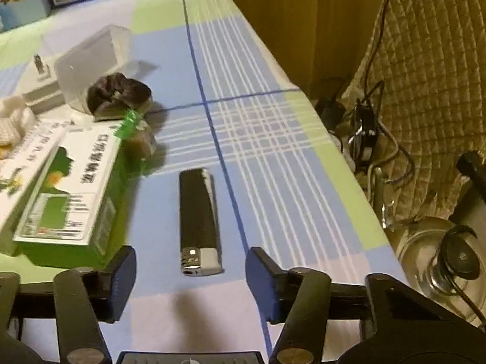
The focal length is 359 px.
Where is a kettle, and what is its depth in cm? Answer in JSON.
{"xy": [444, 268], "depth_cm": 29.9}
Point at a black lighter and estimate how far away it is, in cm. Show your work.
Pixel: (198, 216)
Edge pixels: (179, 224), (218, 220)
Span in pixels = sqrt((218 - 179)^2 + (224 - 220)^2) = 39 px
Actual span: about 2.5 cm
Distance from the camera = focal length * actual span / span in pixels = 359 * 2.5 / 39 = 23.0 cm
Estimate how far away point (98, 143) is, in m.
0.26
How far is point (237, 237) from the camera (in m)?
0.23
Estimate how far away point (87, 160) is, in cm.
25.3
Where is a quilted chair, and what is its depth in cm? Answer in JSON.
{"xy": [477, 30], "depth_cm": 41.7}
